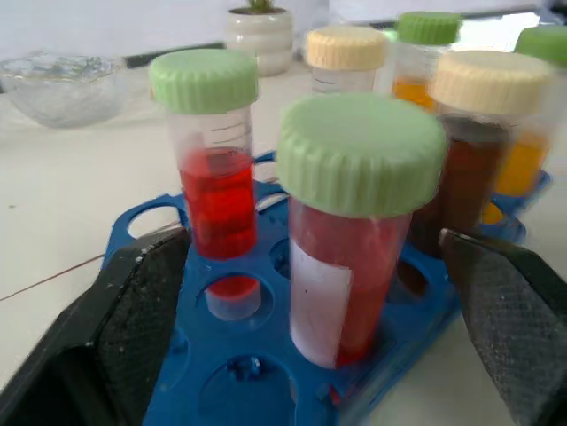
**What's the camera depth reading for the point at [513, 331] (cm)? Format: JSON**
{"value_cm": 6.8}

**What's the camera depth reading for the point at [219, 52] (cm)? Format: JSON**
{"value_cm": 11.8}

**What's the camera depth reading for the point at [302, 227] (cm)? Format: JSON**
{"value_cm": 8.1}

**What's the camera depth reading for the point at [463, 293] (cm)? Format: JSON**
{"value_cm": 8.7}

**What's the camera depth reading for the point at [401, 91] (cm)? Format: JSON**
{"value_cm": 20.0}

